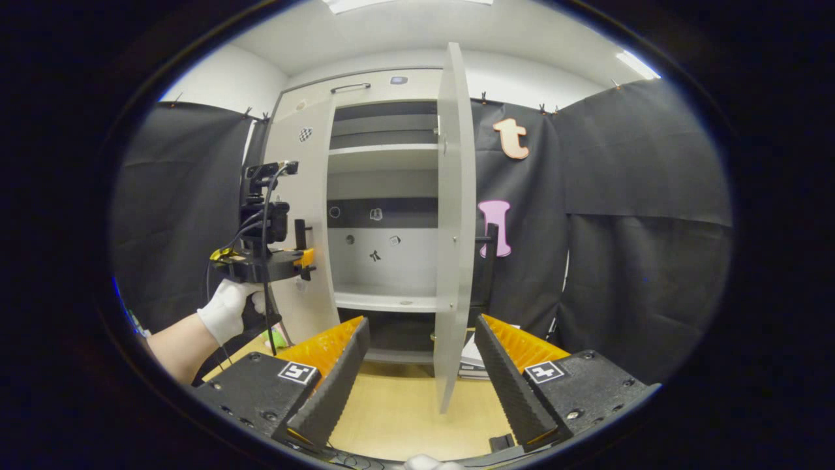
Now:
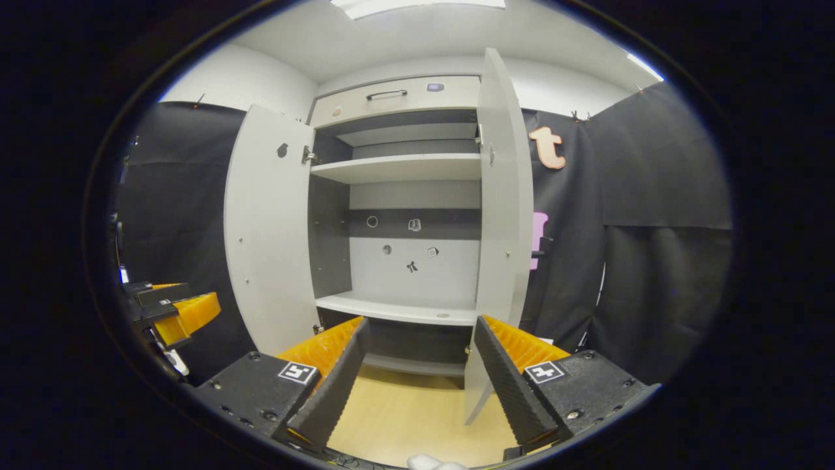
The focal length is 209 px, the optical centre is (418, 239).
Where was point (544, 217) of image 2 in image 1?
[506, 205]
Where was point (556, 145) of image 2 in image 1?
[520, 136]
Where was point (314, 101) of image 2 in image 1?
[280, 95]
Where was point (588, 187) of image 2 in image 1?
[552, 177]
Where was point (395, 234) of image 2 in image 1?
[357, 223]
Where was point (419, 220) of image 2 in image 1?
[380, 210]
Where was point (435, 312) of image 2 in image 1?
[398, 299]
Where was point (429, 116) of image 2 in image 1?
[390, 108]
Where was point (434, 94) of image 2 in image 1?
[397, 87]
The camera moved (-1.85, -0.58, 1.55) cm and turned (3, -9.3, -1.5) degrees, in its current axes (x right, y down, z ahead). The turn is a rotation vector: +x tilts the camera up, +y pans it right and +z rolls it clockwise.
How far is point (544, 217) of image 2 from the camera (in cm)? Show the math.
In image 1: (506, 205)
Lens distortion: too large to triangulate
Depth by eye: about 90.3 cm
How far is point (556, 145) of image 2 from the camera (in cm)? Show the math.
In image 1: (520, 136)
Lens distortion: too large to triangulate
Depth by eye: about 85.3 cm
